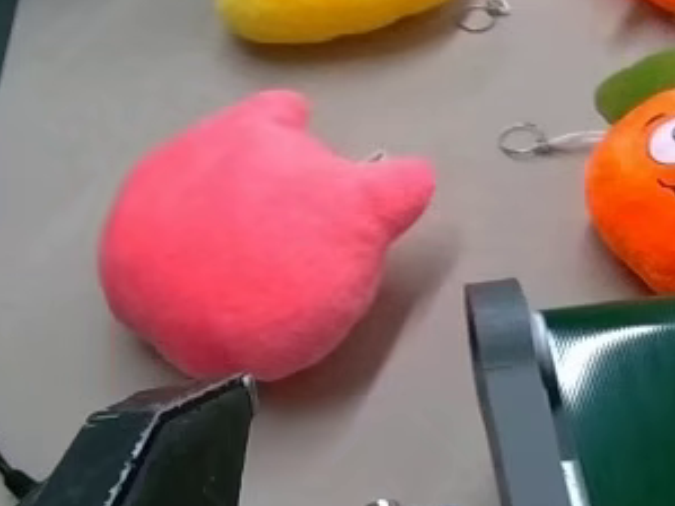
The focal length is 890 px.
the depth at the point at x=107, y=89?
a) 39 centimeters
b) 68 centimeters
a)
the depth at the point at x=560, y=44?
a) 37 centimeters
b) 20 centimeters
a)
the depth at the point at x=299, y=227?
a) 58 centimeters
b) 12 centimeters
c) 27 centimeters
c)
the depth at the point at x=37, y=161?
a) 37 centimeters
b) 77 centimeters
a)
